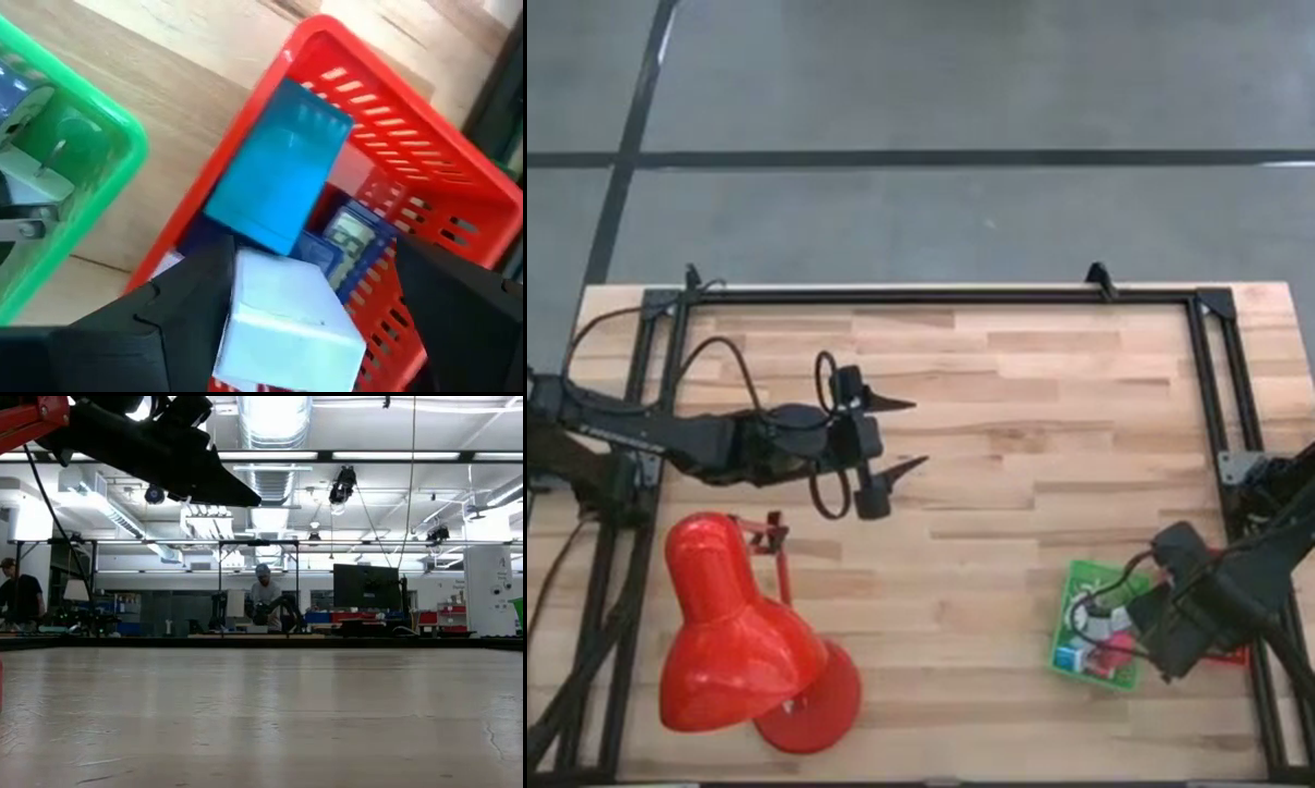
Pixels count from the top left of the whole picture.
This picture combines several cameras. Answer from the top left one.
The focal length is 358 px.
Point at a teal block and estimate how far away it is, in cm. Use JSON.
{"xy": [282, 163], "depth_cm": 13.0}
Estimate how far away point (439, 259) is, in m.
0.085
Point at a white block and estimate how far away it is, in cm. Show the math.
Pixel: (287, 320)
Endpoints: (228, 317), (366, 344)
Apparent size = sqrt((366 - 228)^2 + (344 - 317)^2) = 141 px
Real size ≈ 3.3 cm
Distance from the camera = focal length * real size / apparent size = 358 * 3.3 / 141 = 8.4 cm
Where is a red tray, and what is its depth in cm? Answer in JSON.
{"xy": [423, 143], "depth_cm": 13.5}
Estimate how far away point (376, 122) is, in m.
0.140
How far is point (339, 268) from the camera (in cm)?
17.0
